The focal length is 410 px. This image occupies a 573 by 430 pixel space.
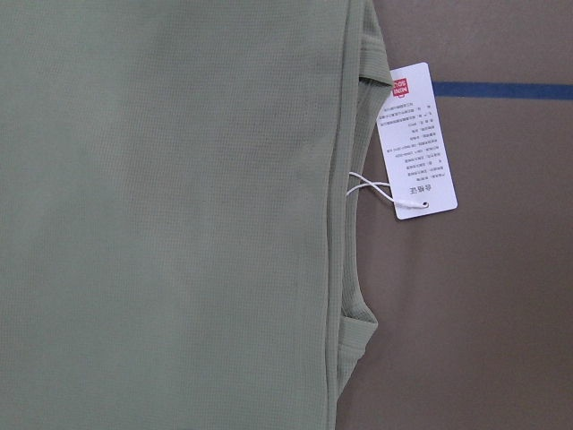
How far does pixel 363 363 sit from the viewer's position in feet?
0.937

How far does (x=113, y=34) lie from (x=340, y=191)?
200 millimetres

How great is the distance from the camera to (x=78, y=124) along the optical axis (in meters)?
0.303

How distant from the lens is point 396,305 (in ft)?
0.928

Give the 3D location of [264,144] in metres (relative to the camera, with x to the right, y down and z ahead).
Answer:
(-0.016, -0.048, 0.288)

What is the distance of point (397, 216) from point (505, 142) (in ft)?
0.278

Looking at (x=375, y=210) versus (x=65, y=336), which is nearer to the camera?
(x=375, y=210)

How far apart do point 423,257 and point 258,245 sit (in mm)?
113

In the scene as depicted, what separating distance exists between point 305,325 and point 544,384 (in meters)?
0.162

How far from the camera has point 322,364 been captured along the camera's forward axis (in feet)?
0.927

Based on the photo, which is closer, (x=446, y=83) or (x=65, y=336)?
(x=446, y=83)

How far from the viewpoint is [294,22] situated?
286mm

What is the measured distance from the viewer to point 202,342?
294 millimetres

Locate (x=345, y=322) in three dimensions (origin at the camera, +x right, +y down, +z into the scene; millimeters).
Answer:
(39, 74, 280)

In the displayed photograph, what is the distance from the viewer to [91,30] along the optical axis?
0.992 feet

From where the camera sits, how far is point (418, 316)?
0.281 meters

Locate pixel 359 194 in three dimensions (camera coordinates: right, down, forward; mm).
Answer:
(49, -13, 284)

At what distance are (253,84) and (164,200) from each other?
103 mm

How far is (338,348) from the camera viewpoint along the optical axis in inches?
11.01

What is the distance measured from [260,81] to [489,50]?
15.4 centimetres
